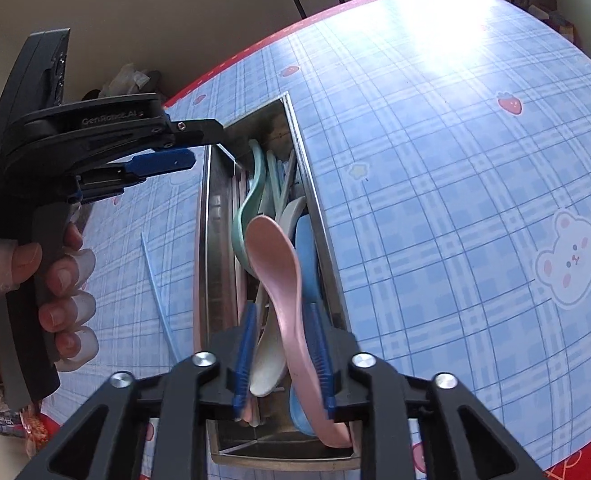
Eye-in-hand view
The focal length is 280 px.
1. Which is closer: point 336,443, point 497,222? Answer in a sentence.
From the camera's viewpoint, the closer of point 336,443 and point 497,222 is point 336,443.
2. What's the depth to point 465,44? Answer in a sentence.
Point 465,44 sits 21.1 centimeters from the camera.
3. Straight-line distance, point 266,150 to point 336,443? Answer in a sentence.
The actual distance between point 266,150 and point 336,443 is close to 25.2 centimeters.
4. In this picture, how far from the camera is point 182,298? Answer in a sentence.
Looking through the camera, point 182,298 is about 24.4 centimeters away.
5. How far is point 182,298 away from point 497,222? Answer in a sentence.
The direct distance between point 182,298 and point 497,222 works out to 26.8 centimeters.
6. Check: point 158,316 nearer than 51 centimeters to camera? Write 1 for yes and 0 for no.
1
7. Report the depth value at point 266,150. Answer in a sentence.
The distance from the camera to point 266,150 comes out to 26.6 centimeters.
